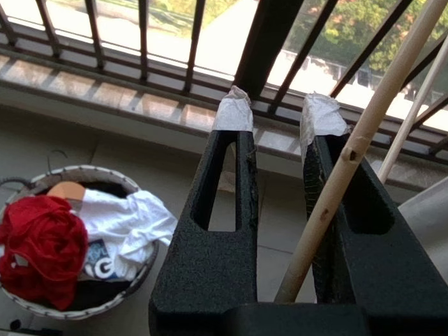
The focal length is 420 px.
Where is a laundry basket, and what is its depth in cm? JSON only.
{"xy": [99, 294], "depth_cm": 94.7}
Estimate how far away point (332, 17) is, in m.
0.89
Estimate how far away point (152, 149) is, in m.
1.45
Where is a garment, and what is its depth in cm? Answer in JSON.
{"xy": [130, 220], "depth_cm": 98.3}
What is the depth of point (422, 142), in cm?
127.4
